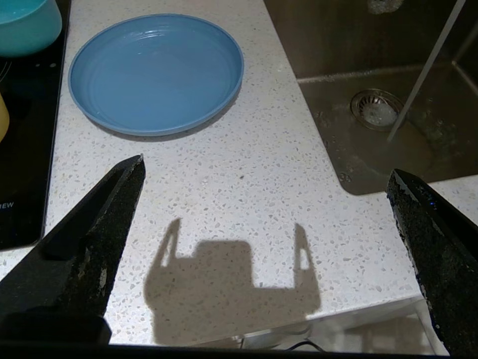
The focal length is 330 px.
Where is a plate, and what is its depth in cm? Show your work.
Pixel: (156, 73)
Edges: (69, 75), (242, 75)
Size in pixels = 242 - 69 = 173 px
Physical size ≈ 19.7 cm
Distance = focal length * physical size / size in pixels = 330 * 19.7 / 173 = 37.6 cm
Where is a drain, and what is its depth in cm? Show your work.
Pixel: (375, 105)
Edges: (353, 97), (396, 119)
Size in pixels = sqrt((396 - 353)^2 + (119 - 97)^2) = 48 px
Physical size ≈ 10.3 cm
Distance = focal length * physical size / size in pixels = 330 * 10.3 / 48 = 70.8 cm
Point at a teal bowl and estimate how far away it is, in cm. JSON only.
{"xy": [12, 28], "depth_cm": 36.9}
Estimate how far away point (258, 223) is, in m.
0.305
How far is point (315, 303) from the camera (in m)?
0.269
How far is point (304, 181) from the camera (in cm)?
33.0
